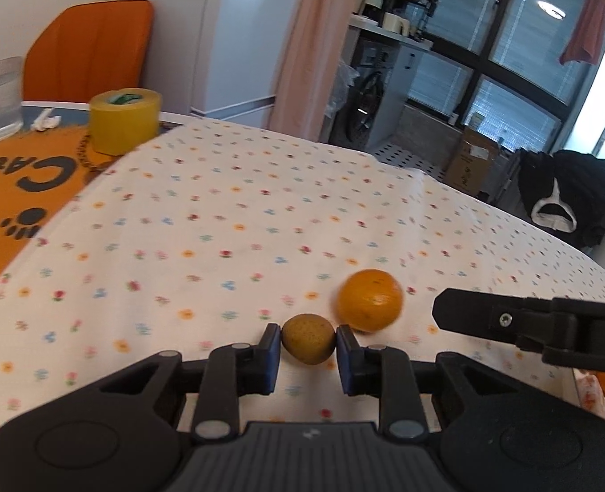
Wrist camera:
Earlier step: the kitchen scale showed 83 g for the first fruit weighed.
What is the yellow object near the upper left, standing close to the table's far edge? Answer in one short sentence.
It is a roll of yellow tape.
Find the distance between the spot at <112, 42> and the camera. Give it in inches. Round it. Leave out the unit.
25
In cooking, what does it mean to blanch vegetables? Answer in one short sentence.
It means to boil them briefly and then cool them quickly in cold water.
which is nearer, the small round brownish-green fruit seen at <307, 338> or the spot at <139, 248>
small round brownish-green fruit seen at <307, 338>
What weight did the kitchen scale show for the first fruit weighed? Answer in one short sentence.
The scale showed 83 g.
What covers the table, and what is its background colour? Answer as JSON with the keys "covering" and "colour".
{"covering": "tablecloth", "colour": "white"}
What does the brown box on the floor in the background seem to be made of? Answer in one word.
Cardboard
